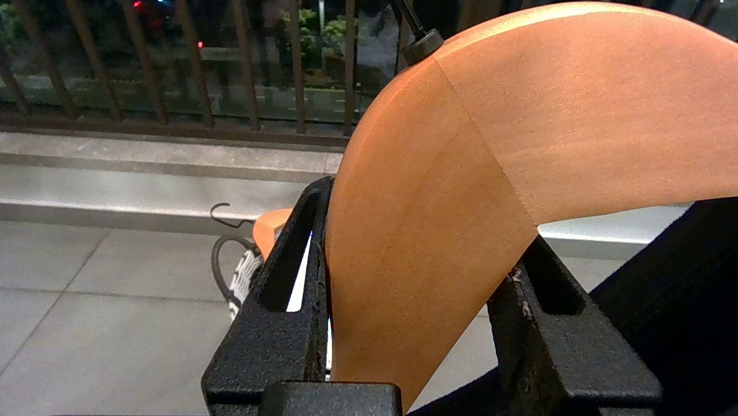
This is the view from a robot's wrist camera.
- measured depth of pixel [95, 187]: 1.15 m
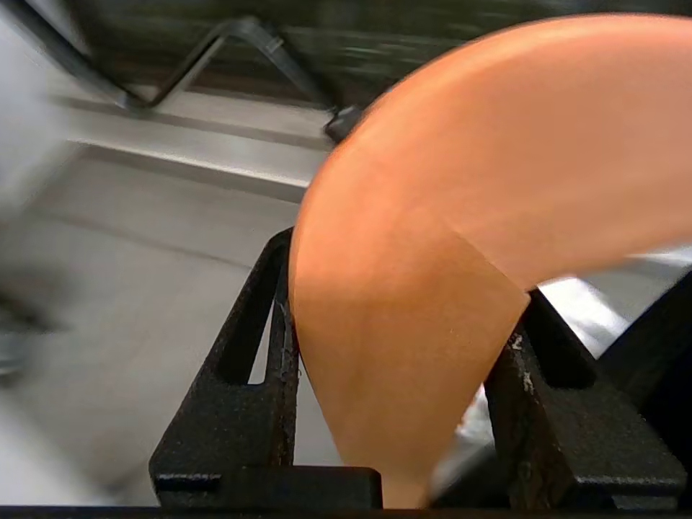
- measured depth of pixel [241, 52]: 1.09 m
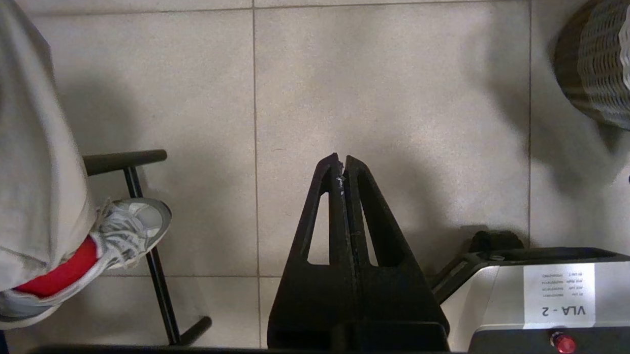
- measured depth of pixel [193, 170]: 0.72 m
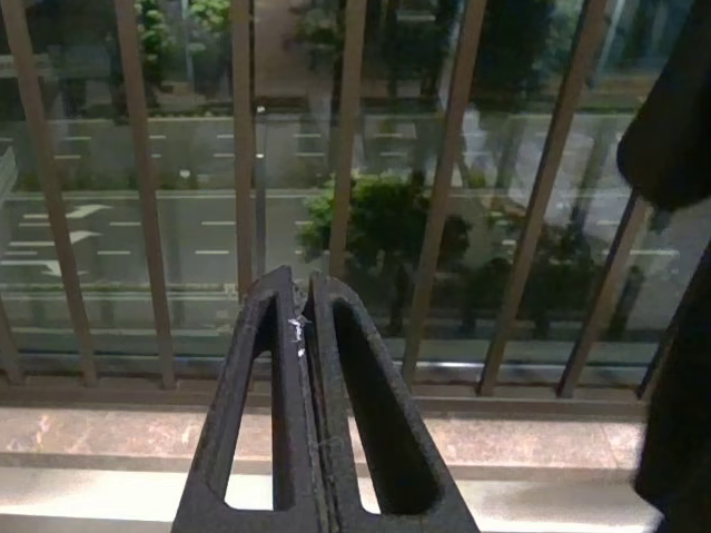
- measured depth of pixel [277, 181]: 0.95 m
